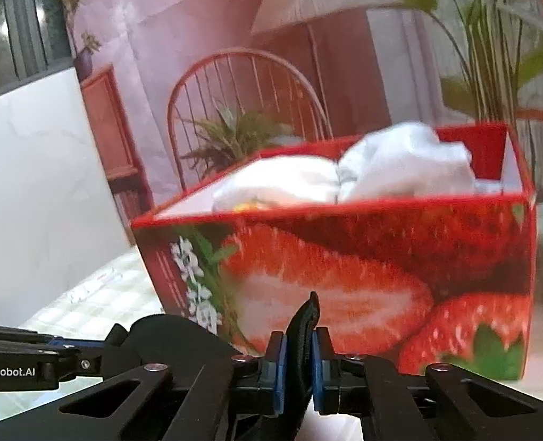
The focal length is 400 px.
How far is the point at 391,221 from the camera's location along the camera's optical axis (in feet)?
0.698

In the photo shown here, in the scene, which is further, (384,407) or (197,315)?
(197,315)

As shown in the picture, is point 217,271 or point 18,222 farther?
point 18,222

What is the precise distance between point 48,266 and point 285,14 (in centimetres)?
105.0

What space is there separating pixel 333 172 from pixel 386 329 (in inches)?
7.90

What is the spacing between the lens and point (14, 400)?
321 millimetres

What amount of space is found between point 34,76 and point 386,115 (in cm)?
118.4

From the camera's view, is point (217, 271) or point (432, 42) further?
point (432, 42)

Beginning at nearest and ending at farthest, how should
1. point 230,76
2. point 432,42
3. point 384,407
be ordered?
point 384,407 → point 432,42 → point 230,76

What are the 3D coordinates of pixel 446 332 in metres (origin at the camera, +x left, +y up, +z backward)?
(-0.108, -0.069, -0.222)

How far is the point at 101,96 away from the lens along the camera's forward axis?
1005 millimetres

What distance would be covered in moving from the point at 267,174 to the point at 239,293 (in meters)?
0.144

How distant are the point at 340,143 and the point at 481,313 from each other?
291 millimetres

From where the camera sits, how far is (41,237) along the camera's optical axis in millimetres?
1136

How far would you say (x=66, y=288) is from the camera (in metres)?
1.192

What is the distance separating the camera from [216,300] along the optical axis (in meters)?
0.316

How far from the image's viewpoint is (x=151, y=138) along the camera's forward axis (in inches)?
37.78

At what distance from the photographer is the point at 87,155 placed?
1.192m

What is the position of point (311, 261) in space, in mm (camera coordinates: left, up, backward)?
(-26, -26, -251)

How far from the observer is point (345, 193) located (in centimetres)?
37.4

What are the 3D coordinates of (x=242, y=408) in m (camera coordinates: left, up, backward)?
(0.008, -0.046, -0.088)

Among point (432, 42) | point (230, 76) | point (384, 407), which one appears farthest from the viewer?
point (230, 76)

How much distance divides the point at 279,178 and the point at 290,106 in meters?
0.373
